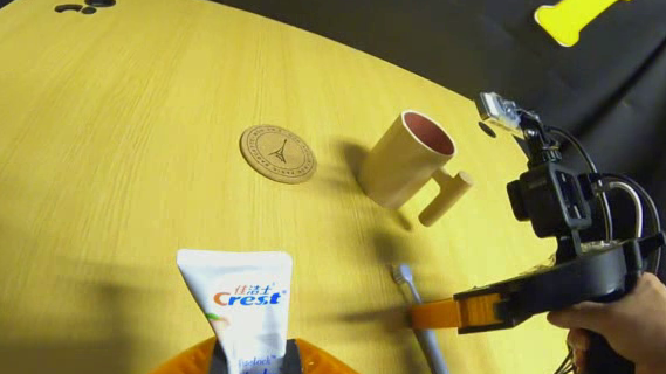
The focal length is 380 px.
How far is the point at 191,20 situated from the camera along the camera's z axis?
1.761 ft

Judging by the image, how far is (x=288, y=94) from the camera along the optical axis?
20.12 inches

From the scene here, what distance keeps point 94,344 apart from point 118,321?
26mm

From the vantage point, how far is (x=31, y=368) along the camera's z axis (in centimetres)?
14.6

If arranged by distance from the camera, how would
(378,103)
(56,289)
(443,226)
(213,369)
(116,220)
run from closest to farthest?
(213,369) → (56,289) → (116,220) → (443,226) → (378,103)

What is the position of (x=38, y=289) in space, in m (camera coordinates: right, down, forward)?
(-0.191, 0.080, 0.183)

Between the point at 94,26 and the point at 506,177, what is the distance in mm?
788

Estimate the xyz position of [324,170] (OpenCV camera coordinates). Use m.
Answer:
(-0.009, -0.022, 0.432)

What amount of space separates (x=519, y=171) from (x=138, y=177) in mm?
774

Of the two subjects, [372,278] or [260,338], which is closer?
[260,338]

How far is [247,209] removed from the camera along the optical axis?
0.33 m

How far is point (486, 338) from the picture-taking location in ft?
1.22

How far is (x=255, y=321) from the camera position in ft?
0.39

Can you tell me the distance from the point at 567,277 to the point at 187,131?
0.37m

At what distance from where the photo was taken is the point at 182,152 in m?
0.34

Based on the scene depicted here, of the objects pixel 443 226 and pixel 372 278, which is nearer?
pixel 372 278

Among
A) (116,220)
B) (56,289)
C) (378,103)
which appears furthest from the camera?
(378,103)

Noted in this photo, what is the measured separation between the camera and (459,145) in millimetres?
686

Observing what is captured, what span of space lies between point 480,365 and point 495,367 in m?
0.03

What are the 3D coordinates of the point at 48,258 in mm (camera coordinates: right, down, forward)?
(-195, 59, 201)

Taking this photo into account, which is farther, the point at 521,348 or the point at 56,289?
the point at 521,348

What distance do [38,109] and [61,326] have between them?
242 millimetres

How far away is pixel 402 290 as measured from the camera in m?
0.36
